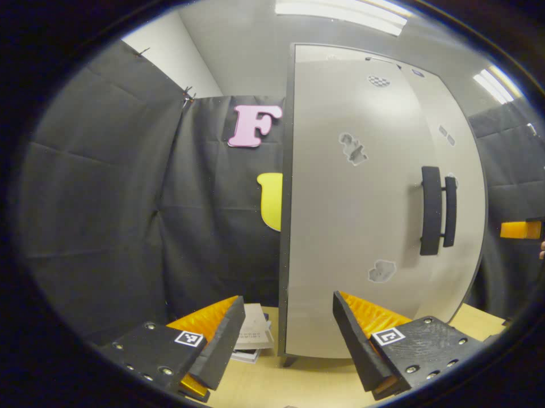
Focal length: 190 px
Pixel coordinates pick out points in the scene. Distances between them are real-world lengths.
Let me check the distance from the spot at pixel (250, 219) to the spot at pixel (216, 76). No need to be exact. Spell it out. Two hundred fifty-two centimetres.
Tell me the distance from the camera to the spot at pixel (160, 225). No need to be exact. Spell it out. Eighty-six centimetres.
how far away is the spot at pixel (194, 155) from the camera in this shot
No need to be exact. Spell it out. Ninety-five centimetres.
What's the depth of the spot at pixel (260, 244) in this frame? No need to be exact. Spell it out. Ninety centimetres.
